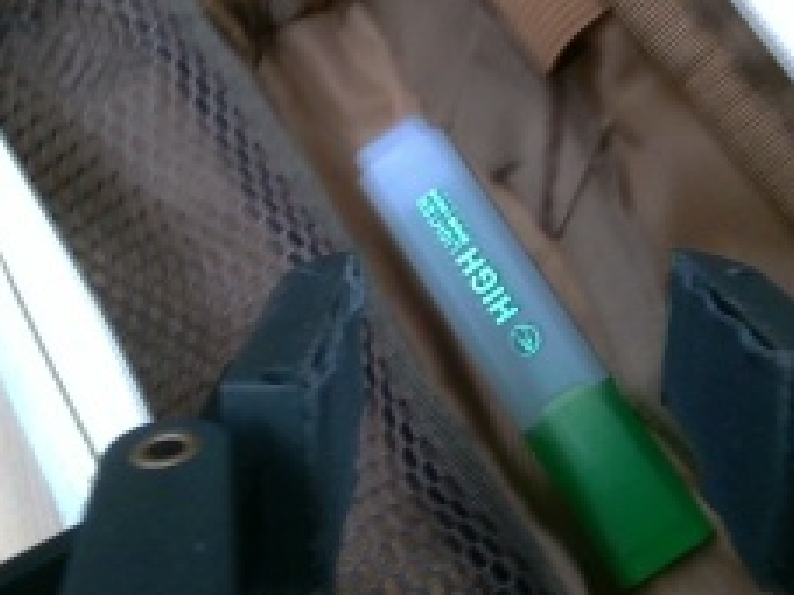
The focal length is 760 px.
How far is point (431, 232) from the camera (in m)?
0.18
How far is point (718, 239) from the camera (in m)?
0.12
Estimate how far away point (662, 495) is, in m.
0.16
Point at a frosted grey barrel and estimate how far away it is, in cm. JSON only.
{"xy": [515, 376], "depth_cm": 17.3}
